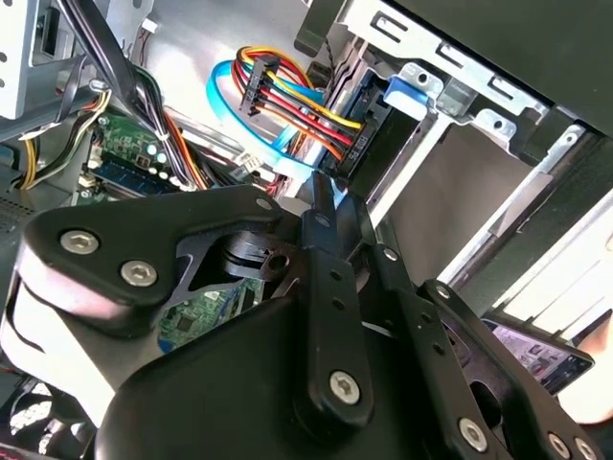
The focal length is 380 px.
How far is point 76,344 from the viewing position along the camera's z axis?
2.57 inches

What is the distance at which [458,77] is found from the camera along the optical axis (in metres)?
0.13

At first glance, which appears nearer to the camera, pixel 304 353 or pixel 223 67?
pixel 304 353

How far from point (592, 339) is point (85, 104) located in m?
0.54

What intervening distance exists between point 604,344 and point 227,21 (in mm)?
498

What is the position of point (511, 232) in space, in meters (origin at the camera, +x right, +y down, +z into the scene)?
(0.084, 0.002, 0.154)

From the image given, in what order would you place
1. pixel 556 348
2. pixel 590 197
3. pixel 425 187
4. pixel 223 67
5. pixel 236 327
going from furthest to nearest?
pixel 556 348, pixel 425 187, pixel 223 67, pixel 590 197, pixel 236 327

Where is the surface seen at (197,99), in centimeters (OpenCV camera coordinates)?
(-8.6, -10.3, 30.2)

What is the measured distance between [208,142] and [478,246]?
0.23 m

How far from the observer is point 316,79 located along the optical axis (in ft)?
0.86

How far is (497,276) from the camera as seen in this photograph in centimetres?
16.4

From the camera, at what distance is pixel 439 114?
0.487ft

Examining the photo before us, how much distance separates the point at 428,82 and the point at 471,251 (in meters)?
0.07

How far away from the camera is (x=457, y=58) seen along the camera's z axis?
126mm

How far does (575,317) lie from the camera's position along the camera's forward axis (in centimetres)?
39.8

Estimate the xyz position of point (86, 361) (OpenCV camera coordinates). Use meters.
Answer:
(-0.037, 0.023, 0.064)

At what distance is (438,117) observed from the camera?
0.15 meters

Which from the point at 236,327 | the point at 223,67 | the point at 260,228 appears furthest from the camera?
the point at 223,67

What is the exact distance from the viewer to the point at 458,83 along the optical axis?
144mm

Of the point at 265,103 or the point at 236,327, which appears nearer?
the point at 236,327

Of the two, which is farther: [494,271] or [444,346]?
[494,271]

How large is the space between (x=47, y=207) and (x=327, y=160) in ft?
0.89

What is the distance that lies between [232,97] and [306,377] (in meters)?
0.26
